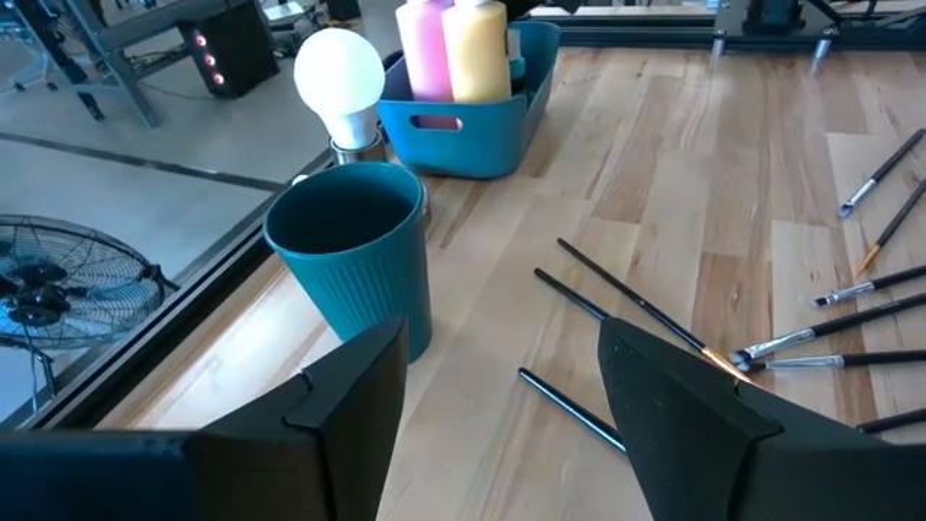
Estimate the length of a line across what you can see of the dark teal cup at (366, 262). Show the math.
Physical span ~ 7.0 cm
Opposite edges: (285, 265), (425, 260)
Span in pixels = sqrt((425 - 285)**2 + (265 - 260)**2) = 140 px
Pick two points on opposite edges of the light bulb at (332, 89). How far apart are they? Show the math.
Physical span ~ 5.6 cm
Opposite edges: (297, 89), (384, 89)
Span in pixels = 384 - 297 = 87 px
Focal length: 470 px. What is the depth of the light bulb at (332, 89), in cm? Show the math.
Depth = focal length * physical span / span in pixels = 470 * 5.6 / 87 = 30.3 cm
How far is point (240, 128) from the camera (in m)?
2.79
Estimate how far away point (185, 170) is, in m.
2.47
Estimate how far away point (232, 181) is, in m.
2.30
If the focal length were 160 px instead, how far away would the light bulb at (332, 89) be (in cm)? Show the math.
Depth = focal length * physical span / span in pixels = 160 * 5.6 / 87 = 10.3 cm
